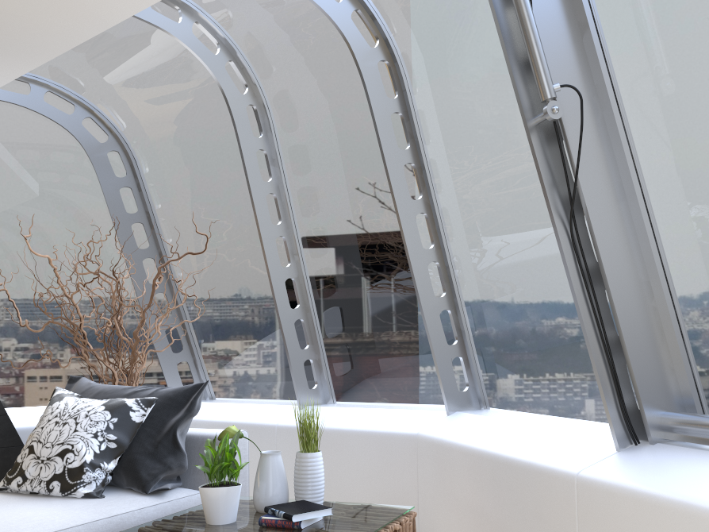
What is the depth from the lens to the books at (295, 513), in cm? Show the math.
Edge pixels: (258, 519), (332, 511)
True span across the line of sight ~ 29.3 cm
Span in pixels = sqrt((332 - 258)**2 + (519 - 511)**2) = 74 px
Focal length ~ 700 px
Depth = focal length * true span / span in pixels = 700 * 29.3 / 74 = 277.2 cm
